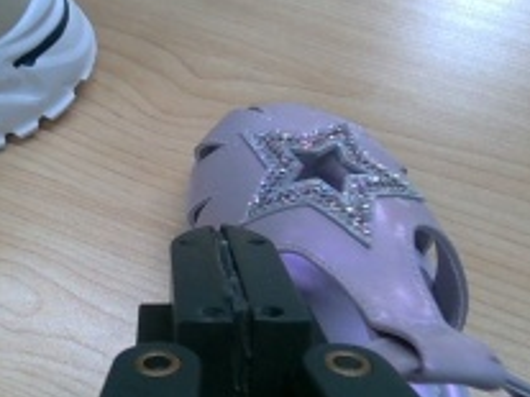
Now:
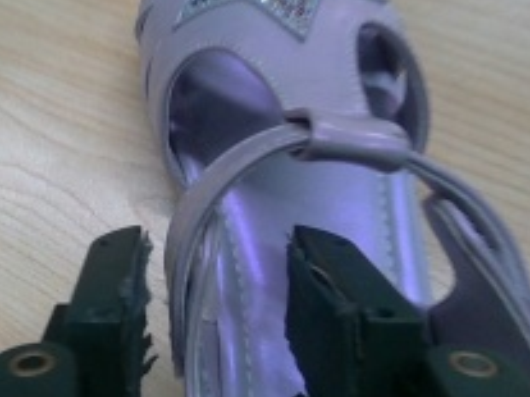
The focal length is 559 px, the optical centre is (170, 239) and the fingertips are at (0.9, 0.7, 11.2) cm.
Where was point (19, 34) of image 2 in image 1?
[63, 206]
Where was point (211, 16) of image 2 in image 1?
[278, 219]
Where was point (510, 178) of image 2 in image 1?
out of view
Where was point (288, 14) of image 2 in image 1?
[350, 221]
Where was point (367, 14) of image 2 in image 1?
[416, 219]
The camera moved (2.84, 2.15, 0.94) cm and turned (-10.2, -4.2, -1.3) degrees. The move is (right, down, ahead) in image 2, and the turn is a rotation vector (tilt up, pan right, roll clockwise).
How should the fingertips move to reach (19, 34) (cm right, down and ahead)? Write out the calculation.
In image 1: (63, 206)
Lens distortion: small
Corrected for the turn = (63, 206) rotated by (10.2, 4.2, 1.3) degrees = (105, 103)
Parallax in x = 105 - 19 = 86 px
Pixels from centre = 105 - 170 = -65 px
Depth = (focal length × move right - pixels from centre × move ahead) / parallax = (559 × 2.84 - (-65) × 0.94) / 86 = (1587.56 - (-61.1)) / 86 = 1648.66 / 86 = 19.2 cm
Right of the camera = (x - centre x) × depth / focal length = (19 - 170) × 19.2 / 559 = -5.2 cm
Down from the camera = (y - centre y) × depth / focal length = (34 - 239) × 19.2 / 559 = -7.0 cm
Offset = (right, down, depth) - fingertips = (-5.2, -7.0, 19.2) - (0.9, 0.7, 11.2) = (-6.1, -7.7, 8.0) cm
Between the fingers? no
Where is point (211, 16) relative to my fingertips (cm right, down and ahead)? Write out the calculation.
In image 1: (278, 219)
Lens distortion: small
Corrected for the turn = (278, 219) rotated by (10.2, 4.2, 1.3) degrees = (326, 119)
Parallax in x = 326 - 211 = 115 px
Pixels from centre = 326 - 170 = 156 px
Depth = (focal length × move right - pixels from centre × move ahead) / parallax = (559 × 2.84 - 156 × 0.94) / 115 = (1587.56 - 146.64) / 115 = 1440.92 / 115 = 12.5 cm
Right of the camera = (x - centre x) × depth / focal length = (211 - 170) × 12.5 / 559 = 0.9 cm
Down from the camera = (y - centre y) × depth / focal length = (16 - 239) × 12.5 / 559 = -5.0 cm
Offset = (right, down, depth) - fingertips = (0.9, -5.0, 12.5) - (0.9, 0.7, 11.2) = (0.0, -5.7, 1.3) cm
Between the fingers? no
